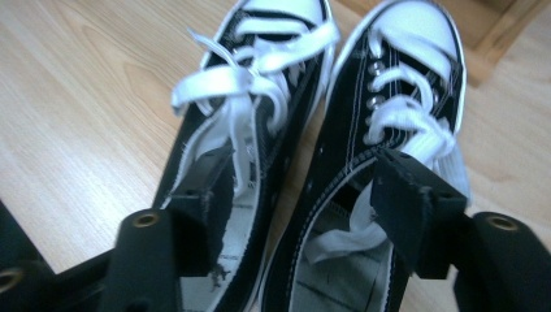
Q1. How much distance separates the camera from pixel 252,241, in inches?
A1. 5.2 inches

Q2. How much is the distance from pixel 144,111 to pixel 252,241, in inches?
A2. 5.7 inches

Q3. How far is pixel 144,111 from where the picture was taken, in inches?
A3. 8.6 inches

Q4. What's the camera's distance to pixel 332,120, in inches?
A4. 6.4 inches

